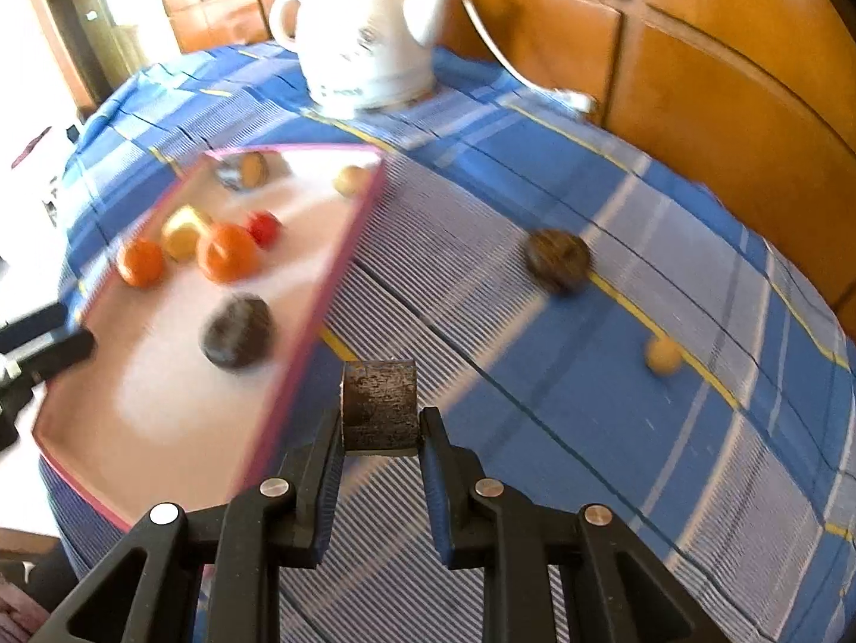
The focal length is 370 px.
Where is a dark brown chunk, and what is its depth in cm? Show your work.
Position in the image: (380, 404)
Opposite edges: (380, 360), (380, 456)
Apparent size = 456 − 360 = 96 px
Actual size ≈ 3.0 cm
Distance = focal length × actual size / apparent size = 370 × 3.0 / 96 = 11.6 cm
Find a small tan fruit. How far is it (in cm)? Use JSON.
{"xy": [664, 355], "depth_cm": 17.1}
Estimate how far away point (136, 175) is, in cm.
36.2
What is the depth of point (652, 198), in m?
0.25
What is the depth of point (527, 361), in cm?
19.7
